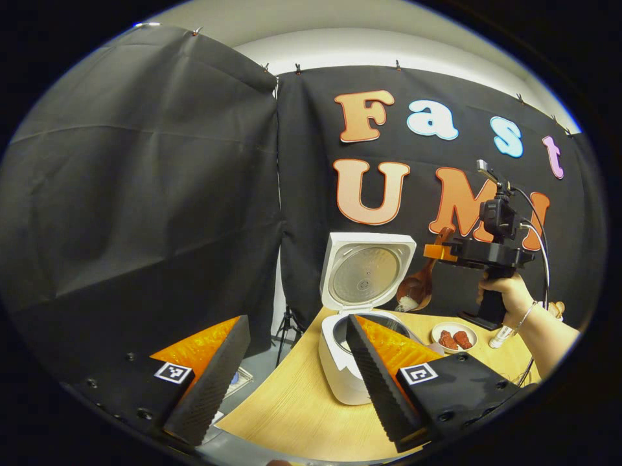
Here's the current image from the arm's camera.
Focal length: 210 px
**Question:** Estimate the camera's range to pixel x=281, y=89.
**Answer:** 34.1 inches

**Question:** Estimate the camera's range to pixel x=317, y=149.
**Answer:** 34.6 inches

**Question:** Estimate the camera's range to pixel x=299, y=173.
**Answer:** 36.2 inches

**Question:** Estimate the camera's range to pixel x=229, y=237.
**Answer:** 26.4 inches

